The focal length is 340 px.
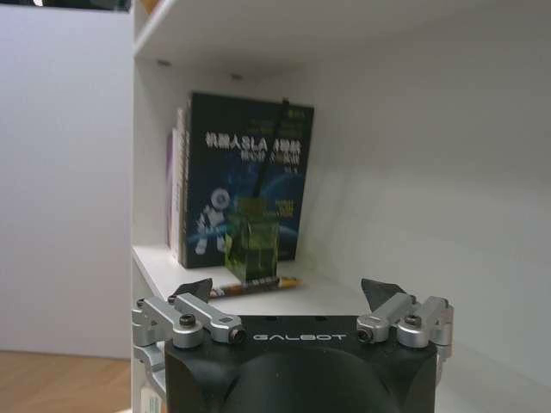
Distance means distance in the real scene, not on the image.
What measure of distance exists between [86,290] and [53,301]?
0.368ft

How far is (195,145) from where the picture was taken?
0.512m

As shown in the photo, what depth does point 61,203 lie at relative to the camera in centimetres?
108.1

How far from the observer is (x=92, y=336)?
3.813 ft

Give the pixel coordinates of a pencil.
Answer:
(254,285)

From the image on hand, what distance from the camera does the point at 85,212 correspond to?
1095mm

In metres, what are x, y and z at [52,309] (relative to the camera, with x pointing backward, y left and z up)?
(-1.133, 0.739, -0.338)

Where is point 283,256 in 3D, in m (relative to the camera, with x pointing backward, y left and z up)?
(-0.610, -0.022, -0.085)

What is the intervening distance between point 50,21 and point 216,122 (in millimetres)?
811

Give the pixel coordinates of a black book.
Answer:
[245,184]

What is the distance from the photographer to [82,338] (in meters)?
1.160

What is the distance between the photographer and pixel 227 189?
54.8 cm

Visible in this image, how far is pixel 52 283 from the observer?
112.2 cm

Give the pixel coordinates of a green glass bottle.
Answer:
[251, 249]

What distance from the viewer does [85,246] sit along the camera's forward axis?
111.6 cm
